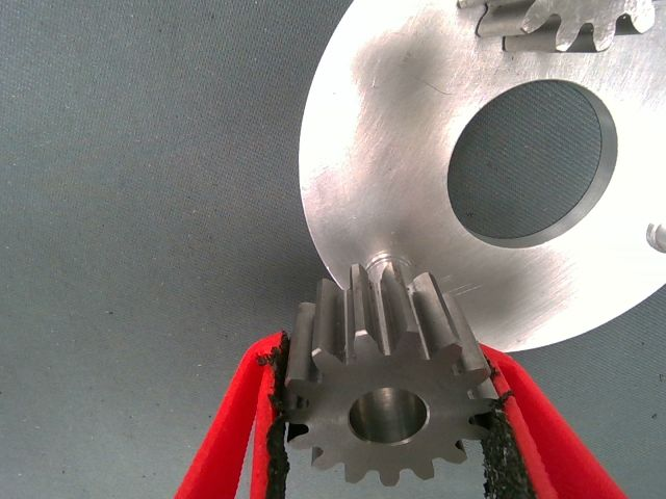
3D dist the silver planetary gear at pixel <383, 400> to the point at <87, 115> - 0.108m.
front-most of the point at <114, 353>, the silver planetary gear at pixel <383, 400> - The silver planetary gear at pixel <383, 400>.
sensor-to-point at <85, 386> distance - 0.154m.
depth to the point at <300, 290> - 0.138m.
camera depth of the point at <504, 270> - 0.129m.
closer to camera (the point at <87, 115> vs the point at <7, 337>) - The point at <87, 115>.
the point at <359, 15> z distance from camera - 0.096m.
estimated 3D distance, the point at <359, 15> to the point at <300, 290> - 0.084m.
